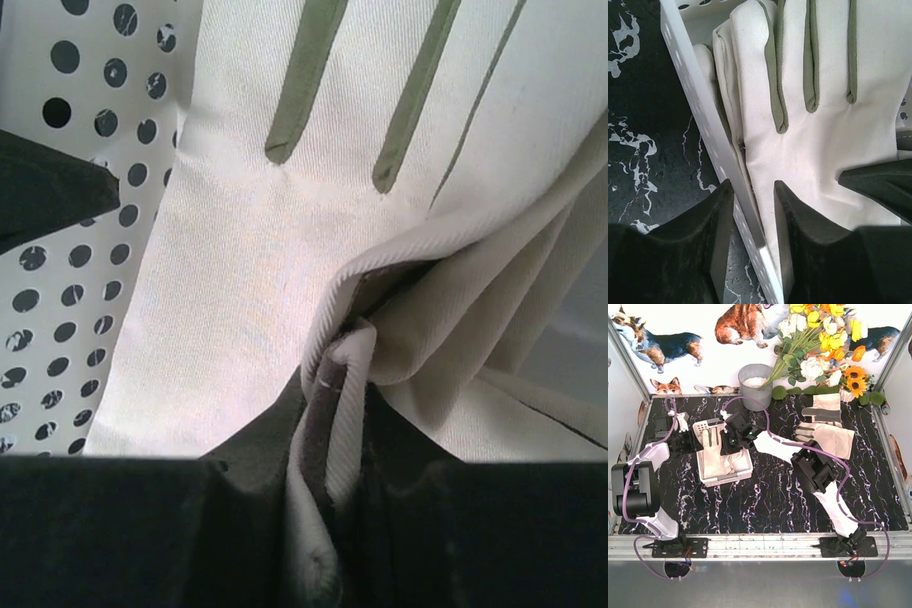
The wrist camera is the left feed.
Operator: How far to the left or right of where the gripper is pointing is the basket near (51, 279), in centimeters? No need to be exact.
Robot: left: 9 centimeters
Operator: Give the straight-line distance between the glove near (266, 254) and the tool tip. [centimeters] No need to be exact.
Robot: roughly 4 centimeters
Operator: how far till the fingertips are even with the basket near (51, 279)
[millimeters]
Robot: roughly 28 millimeters
